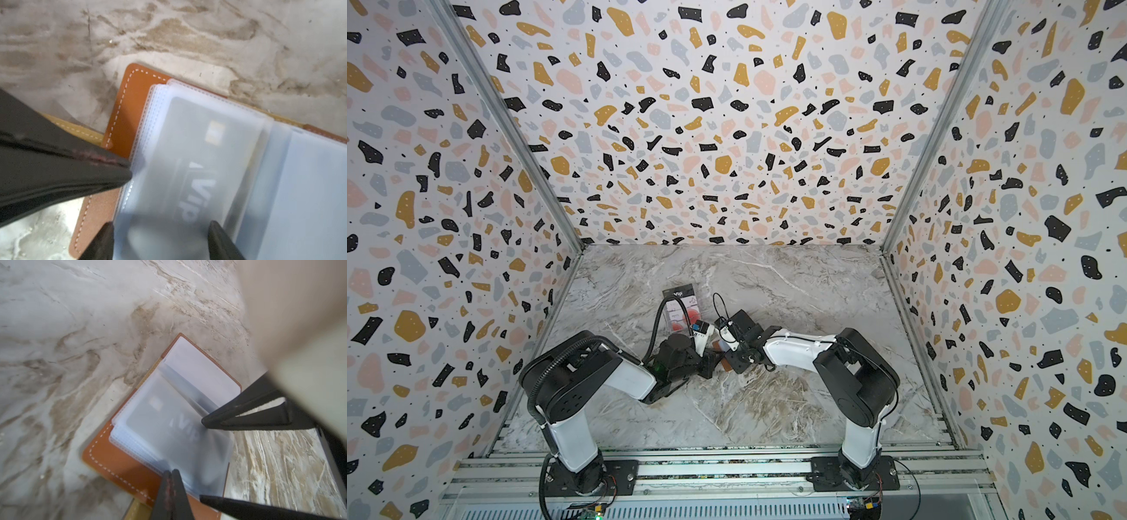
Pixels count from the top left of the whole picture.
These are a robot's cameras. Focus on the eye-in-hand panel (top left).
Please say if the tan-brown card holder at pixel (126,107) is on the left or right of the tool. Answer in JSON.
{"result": "left"}
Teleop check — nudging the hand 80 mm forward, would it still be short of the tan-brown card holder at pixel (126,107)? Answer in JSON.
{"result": false}
